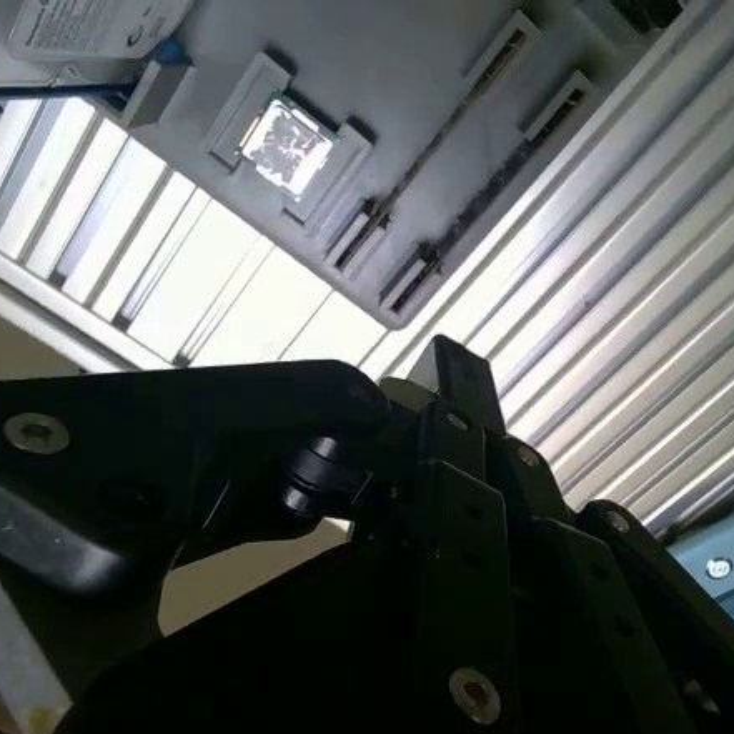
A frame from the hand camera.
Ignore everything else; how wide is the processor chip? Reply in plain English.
3.7 centimeters or so.

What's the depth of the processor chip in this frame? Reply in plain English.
Approximately 31.0 centimeters.

